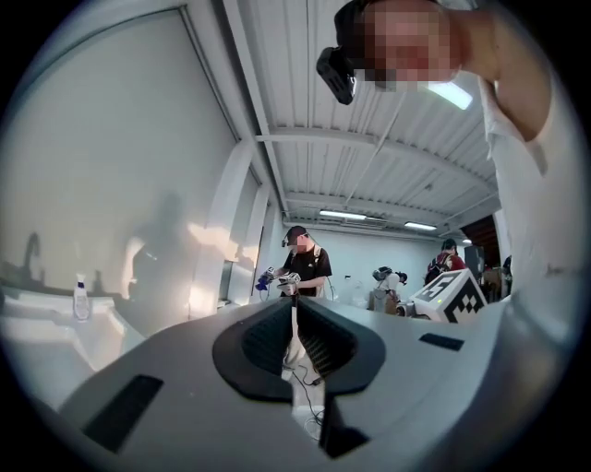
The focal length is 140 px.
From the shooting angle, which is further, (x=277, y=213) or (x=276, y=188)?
(x=277, y=213)

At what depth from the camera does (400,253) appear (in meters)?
3.60

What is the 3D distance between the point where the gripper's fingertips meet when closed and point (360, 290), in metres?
4.20

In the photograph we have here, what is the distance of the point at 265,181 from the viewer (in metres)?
2.31

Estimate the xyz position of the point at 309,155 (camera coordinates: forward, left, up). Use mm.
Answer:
(2022, -253, 1228)

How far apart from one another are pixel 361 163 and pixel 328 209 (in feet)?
4.65

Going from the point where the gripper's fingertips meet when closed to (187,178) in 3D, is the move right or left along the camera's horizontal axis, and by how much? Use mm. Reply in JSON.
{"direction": "left", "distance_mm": 798}

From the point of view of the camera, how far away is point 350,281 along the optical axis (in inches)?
142.99

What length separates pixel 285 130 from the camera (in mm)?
1515

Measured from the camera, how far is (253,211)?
220.9 cm

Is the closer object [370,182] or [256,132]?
[256,132]

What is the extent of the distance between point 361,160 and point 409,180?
1.05 m

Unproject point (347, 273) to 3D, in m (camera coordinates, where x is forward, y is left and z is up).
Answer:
(3.688, -1.512, -1.131)

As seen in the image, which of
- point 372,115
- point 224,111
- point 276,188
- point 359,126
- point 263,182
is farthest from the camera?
point 276,188

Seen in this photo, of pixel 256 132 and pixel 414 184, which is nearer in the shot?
pixel 256 132

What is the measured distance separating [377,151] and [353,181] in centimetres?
99.7

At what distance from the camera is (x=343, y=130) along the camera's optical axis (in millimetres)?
1488

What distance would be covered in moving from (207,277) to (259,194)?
1.63 metres

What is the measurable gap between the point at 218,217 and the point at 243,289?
1.21 meters

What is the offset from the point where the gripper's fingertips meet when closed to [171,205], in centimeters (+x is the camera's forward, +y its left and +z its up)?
(64.4, 83.1, 24.3)

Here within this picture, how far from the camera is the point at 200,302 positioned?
38.98 inches

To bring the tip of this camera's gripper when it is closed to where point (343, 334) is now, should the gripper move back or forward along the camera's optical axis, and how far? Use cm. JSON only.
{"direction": "back", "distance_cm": 4.9}

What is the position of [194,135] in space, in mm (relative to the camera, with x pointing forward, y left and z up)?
(808, 762, 750)

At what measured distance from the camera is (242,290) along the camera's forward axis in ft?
6.22

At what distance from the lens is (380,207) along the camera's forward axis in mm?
2855

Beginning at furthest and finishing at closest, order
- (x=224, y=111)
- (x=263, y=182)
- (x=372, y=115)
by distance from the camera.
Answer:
(x=263, y=182), (x=372, y=115), (x=224, y=111)

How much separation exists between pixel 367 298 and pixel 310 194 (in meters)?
3.23
